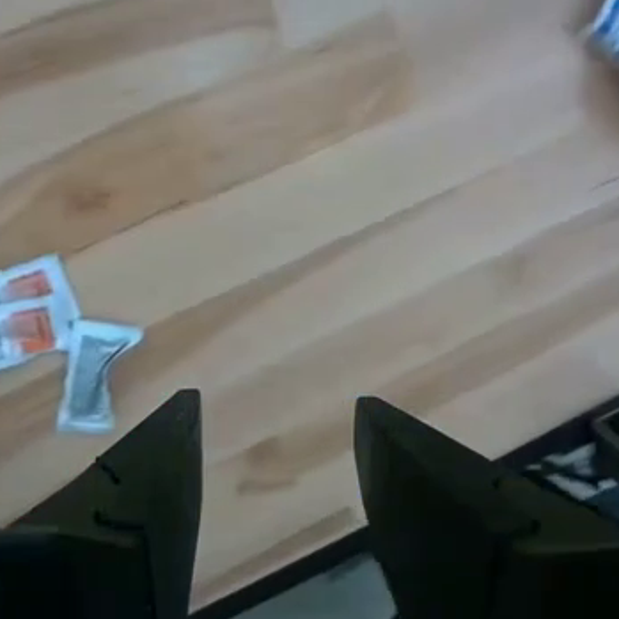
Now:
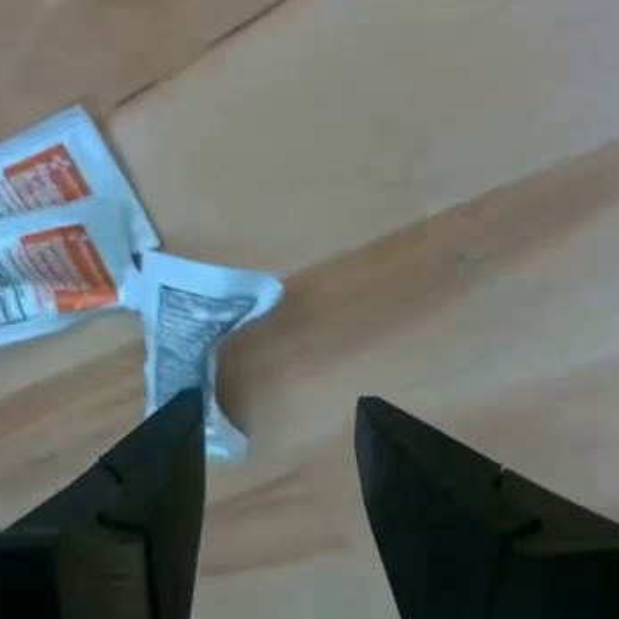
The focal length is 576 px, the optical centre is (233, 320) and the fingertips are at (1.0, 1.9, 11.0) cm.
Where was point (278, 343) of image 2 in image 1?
[138, 360]
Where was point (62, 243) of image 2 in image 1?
[33, 316]
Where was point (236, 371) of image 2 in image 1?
[116, 378]
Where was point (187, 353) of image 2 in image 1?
[92, 371]
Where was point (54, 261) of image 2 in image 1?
[25, 326]
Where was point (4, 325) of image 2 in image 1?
out of view
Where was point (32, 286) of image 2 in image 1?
[9, 340]
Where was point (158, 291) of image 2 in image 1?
[81, 338]
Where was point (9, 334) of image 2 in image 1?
out of view
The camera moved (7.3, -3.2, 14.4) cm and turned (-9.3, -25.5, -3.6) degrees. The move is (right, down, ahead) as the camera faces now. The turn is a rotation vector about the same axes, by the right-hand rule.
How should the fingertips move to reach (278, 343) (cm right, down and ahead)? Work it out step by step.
Match in image 1: (138, 360)
Lens distortion: small
With the camera's turn undone = (138, 360) rotated by (9.3, 25.5, 3.6) degrees = (401, 267)
Disparity in x = 401 - 278 = 123 px
Pixels from centre = 401 - 233 = 168 px
Depth = (focal length * move right - pixels from centre * move ahead) / disparity = (576 * 7.3 - 168 * 14.4) / 123 = (4204.8 - 2419.2) / 123 = 1785.6 / 123 = 14.5 cm
Right of the camera = (x - centre x) * depth / focal length = (278 - 233) * 14.5 / 576 = 1.1 cm
Down from the camera = (y - centre y) * depth / focal length = (343 - 320) * 14.5 / 576 = 0.6 cm
From the fingertips = (right, down, depth) - fingertips = (1.1, 0.6, 14.5) - (1.0, 1.9, 11.0) = (0.1, -1.3, 3.5) cm
Would closing now pinch that exact spot? no
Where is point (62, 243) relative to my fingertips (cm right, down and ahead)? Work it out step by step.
Match in image 1: (33, 316)
Lens distortion: small
With the camera's turn undone = (33, 316) rotated by (9.3, 25.5, 3.6) degrees = (300, 218)
Disparity in x = 300 - 62 = 238 px
Pixels from centre = 300 - 233 = 67 px
Depth = (focal length * move right - pixels from centre * move ahead) / disparity = (576 * 7.3 - 67 * 14.4) / 238 = (4204.8 - 964.8) / 238 = 3240 / 238 = 13.6 cm
Right of the camera = (x - centre x) * depth / focal length = (62 - 233) * 13.6 / 576 = -4.0 cm
Down from the camera = (y - centre y) * depth / focal length = (243 - 320) * 13.6 / 576 = -1.8 cm
From the fingertips = (right, down, depth) - fingertips = (-4.0, -1.8, 13.6) - (1.0, 1.9, 11.0) = (-5.0, -3.7, 2.6) cm
Would closing now pinch that exact spot? no
